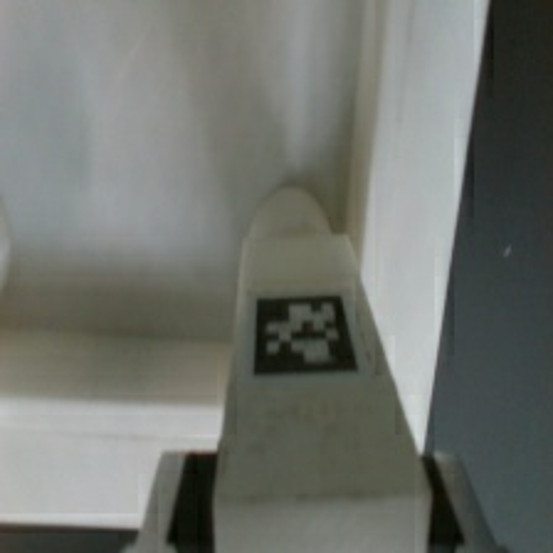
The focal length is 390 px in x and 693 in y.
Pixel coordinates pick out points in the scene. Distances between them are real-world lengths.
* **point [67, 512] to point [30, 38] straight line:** 89 millimeters
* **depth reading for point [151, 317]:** 147 millimeters
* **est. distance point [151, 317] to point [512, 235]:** 138 millimeters
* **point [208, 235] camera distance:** 142 millimeters
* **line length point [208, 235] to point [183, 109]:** 26 millimeters
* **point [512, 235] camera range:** 150 millimeters
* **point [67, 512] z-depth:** 133 millimeters
